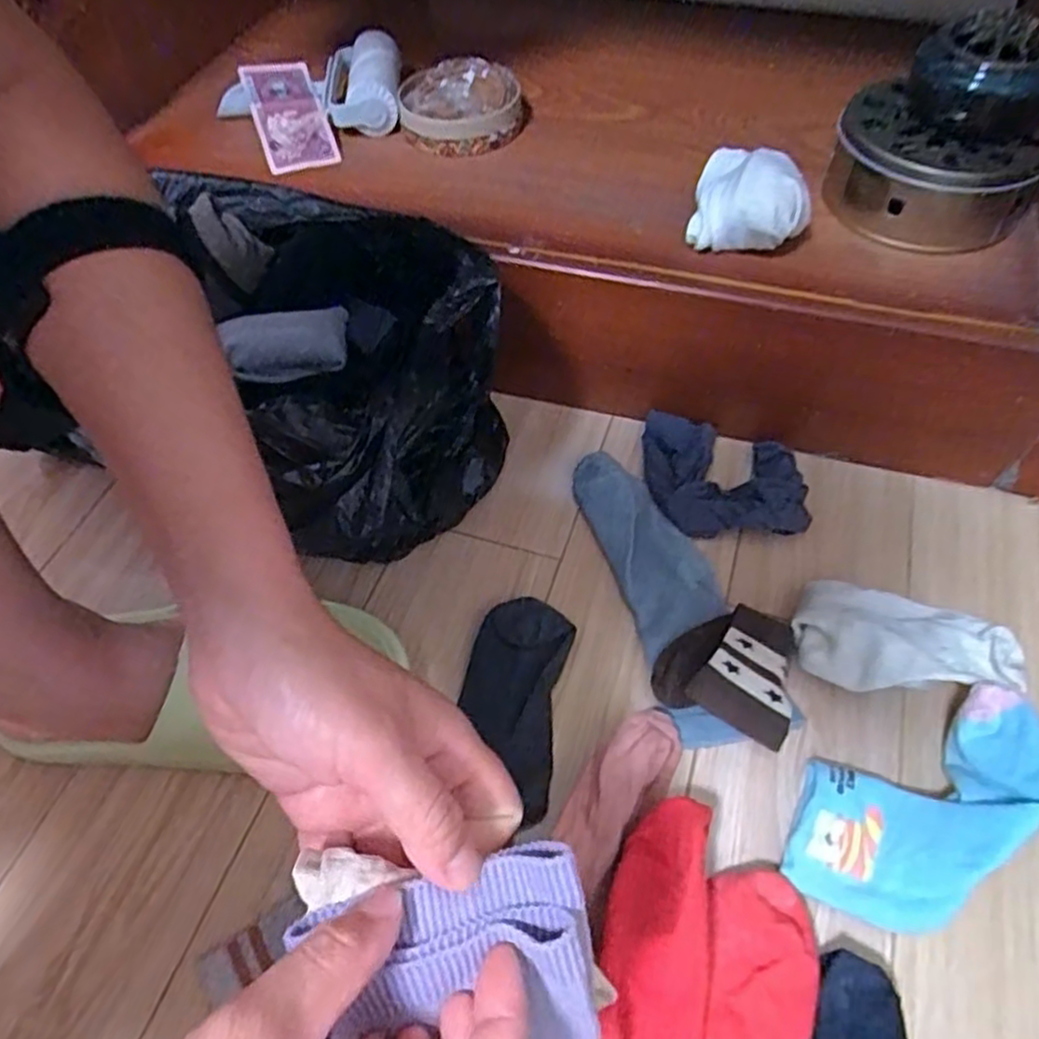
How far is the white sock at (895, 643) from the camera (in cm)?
47.2
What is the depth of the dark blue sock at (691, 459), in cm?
56.6
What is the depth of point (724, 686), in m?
0.457
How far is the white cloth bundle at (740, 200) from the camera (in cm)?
50.2
